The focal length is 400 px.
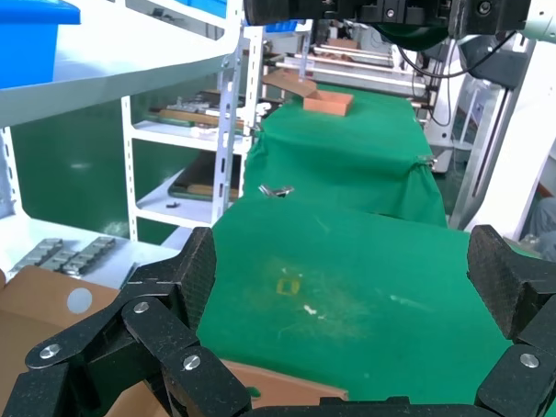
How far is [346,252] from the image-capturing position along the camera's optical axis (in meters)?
0.558

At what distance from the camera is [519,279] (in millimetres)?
113

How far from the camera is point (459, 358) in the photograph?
40.5 cm

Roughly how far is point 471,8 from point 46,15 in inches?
11.68

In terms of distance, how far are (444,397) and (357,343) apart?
0.320ft

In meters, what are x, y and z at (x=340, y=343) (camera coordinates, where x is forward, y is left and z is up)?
(0.418, -0.067, -0.143)

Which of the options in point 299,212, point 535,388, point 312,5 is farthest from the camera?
point 299,212

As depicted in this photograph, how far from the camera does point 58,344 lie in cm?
9.9

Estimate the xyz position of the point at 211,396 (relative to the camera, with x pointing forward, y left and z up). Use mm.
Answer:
(79, 13, -37)

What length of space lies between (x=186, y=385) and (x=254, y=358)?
0.335 m

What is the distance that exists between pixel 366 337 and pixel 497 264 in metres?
0.324

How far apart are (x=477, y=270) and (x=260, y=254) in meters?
0.413

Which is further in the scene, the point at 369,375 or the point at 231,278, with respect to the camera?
the point at 231,278

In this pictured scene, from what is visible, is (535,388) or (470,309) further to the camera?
(470,309)

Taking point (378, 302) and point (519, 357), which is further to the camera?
point (378, 302)

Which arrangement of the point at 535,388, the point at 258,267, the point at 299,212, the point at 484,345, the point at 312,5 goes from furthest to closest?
the point at 299,212
the point at 258,267
the point at 484,345
the point at 312,5
the point at 535,388

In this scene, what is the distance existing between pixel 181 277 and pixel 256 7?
0.218 meters

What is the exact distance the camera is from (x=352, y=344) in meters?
0.415

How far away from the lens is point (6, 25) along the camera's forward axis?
27.6 cm

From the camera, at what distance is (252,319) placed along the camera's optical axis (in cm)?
44.3

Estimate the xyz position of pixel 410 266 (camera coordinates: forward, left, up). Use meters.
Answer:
(0.535, -0.182, -0.080)

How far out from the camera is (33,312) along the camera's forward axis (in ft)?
1.286

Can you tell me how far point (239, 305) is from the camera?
0.461 metres
